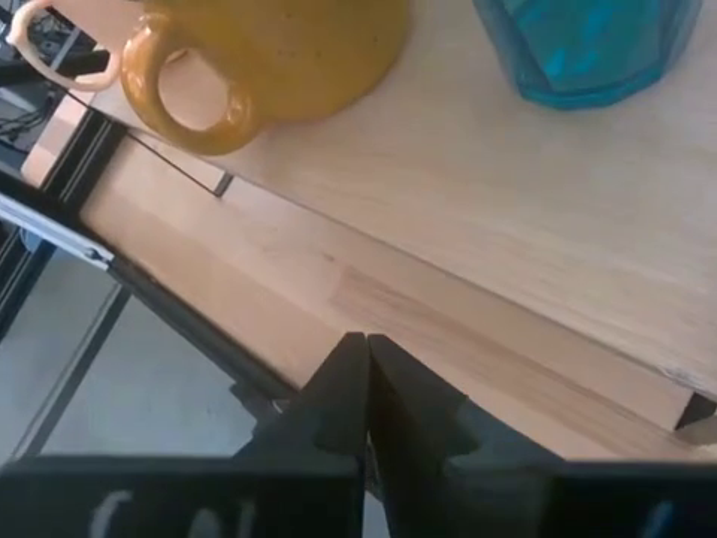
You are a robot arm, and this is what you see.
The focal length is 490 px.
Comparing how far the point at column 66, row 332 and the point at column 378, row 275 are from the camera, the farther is the point at column 66, row 332.
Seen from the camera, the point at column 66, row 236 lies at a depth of 0.503m.
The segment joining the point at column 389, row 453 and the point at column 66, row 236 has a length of 0.532m.
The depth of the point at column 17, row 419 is 1.764m.
